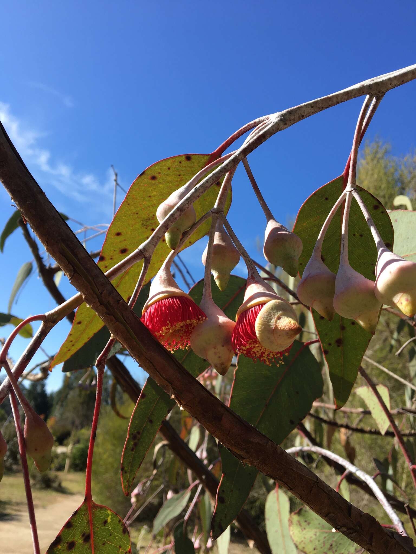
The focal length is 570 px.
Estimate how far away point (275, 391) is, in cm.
30.0
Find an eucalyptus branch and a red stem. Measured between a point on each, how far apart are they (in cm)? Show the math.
Eucalyptus branch: at (358, 474), depth ≈ 31.8 cm
Red stem: at (94, 434), depth ≈ 20.5 cm
Difference in the image plane ≈ 13.6 cm
Depth difference = 31.8 - 20.5 = 11.3 cm
Total distance = √(difference in the image plane² + depth difference²) = √(13.6² + 11.3²) = 17.7 cm
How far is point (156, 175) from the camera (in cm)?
24.8
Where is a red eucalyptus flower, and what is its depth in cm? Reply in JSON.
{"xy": [170, 311], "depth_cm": 19.4}
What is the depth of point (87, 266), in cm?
15.7
